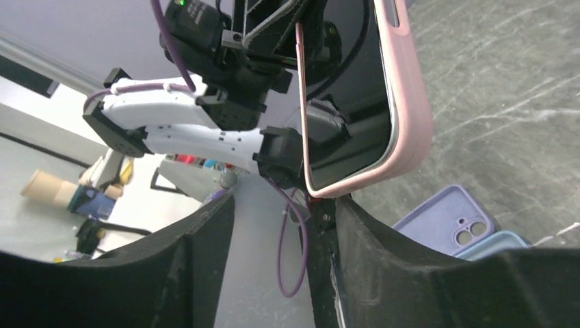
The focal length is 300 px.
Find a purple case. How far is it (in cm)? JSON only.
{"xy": [442, 223], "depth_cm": 35.0}
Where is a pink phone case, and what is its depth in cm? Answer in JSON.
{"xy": [410, 152], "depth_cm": 8.5}
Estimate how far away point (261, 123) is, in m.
0.81
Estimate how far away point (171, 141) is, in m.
0.47
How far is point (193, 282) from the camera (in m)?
0.09
